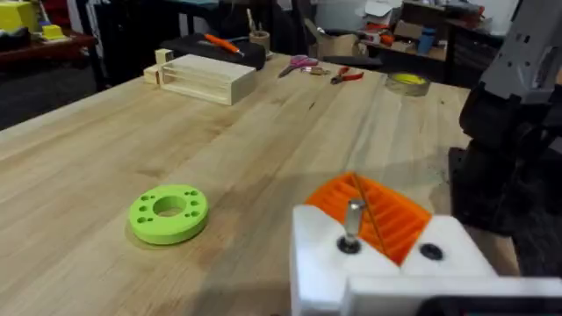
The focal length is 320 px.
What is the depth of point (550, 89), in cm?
35.8
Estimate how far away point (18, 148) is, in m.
0.489
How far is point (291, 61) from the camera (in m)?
0.944
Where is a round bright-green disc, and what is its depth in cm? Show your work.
Position in the image: (169, 211)
Edge pixels: (129, 215), (206, 215)
Span in pixels = 206 − 129 = 77 px
Actual span ≈ 8.6 cm
Depth = focal length × actual span ÷ span in pixels = 320 × 8.6 ÷ 77 = 35.7 cm
